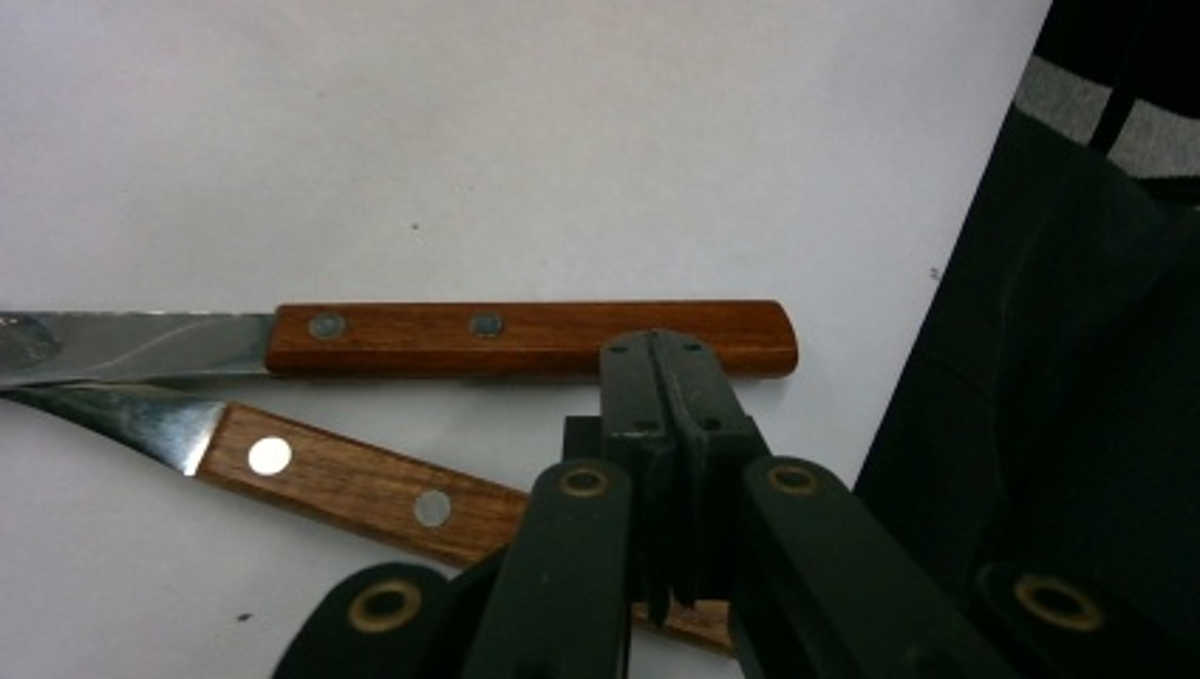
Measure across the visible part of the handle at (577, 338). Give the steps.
Real size ≈ 9.6 cm
Opposite edges: (273, 338), (793, 338)
Size in pixels = 793 − 273 = 520 px
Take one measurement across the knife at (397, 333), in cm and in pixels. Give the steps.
Real size ≈ 1.3 cm
Opposite edges: (397, 302), (399, 373)
Size in pixels = √((399 − 397)² + (373 − 302)²) = 71 px
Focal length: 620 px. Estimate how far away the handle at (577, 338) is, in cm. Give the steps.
Distance from the camera = focal length × real size ÷ size in pixels = 620 × 9.6 ÷ 520 = 11.4 cm
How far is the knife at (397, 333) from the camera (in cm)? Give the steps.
Distance from the camera = focal length × real size ÷ size in pixels = 620 × 1.3 ÷ 71 = 11.4 cm
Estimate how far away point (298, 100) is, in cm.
13.7
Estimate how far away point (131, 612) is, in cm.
9.7
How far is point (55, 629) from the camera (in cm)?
9.5
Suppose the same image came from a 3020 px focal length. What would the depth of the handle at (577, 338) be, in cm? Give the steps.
Distance from the camera = focal length × real size ÷ size in pixels = 3020 × 9.6 ÷ 520 = 55.8 cm
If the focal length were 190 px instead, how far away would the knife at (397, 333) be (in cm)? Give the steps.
Distance from the camera = focal length × real size ÷ size in pixels = 190 × 1.3 ÷ 71 = 3.5 cm
